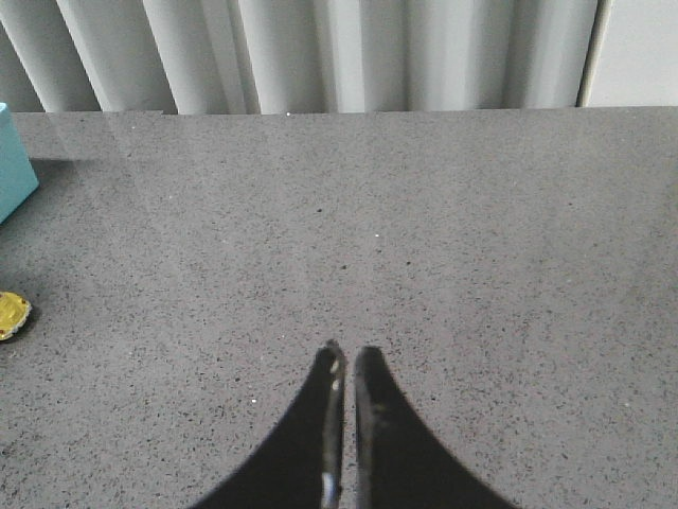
Work out how far the point at (272, 85) is from the camera's viewpoint. Give it in cm.
Approximately 68.8 cm.
Work out how far the point at (153, 355) is from the camera's viewpoint. Give it in cm.
Approximately 42.3 cm.
Work out how far the point at (106, 31) is from the camera's viewpoint. Give it in cm.
Approximately 68.8 cm.
Work out how far the point at (576, 487) is from the camera's viewpoint. Give it in cm.
Approximately 31.9 cm.
Work out how far the point at (13, 84) is from the camera's viewpoint. Give it in cm.
Approximately 76.1 cm.
Work out how far the point at (524, 364) is from the camera's viewpoint. Give it in cm.
Approximately 38.6 cm.
